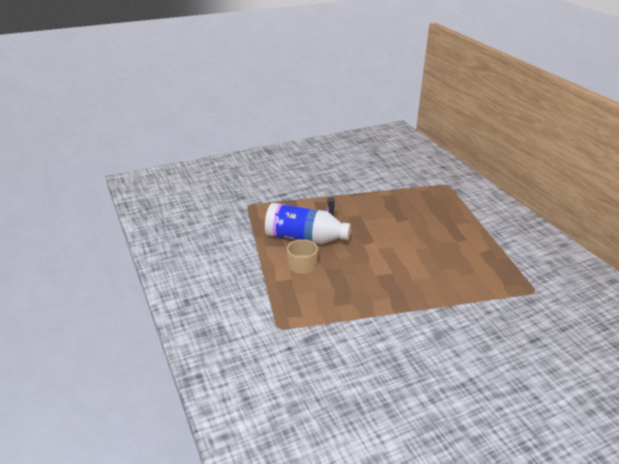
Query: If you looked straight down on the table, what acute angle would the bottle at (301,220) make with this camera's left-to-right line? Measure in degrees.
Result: ~16 deg.
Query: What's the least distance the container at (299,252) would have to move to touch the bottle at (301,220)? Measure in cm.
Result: ~2.1cm.
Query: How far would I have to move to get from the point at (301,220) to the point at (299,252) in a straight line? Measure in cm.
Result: ~5.7cm.
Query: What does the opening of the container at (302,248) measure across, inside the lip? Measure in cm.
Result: ~4.9cm.
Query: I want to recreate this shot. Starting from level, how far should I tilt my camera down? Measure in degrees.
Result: ~35 deg.
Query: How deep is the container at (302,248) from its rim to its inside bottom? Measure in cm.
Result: ~3.1cm.
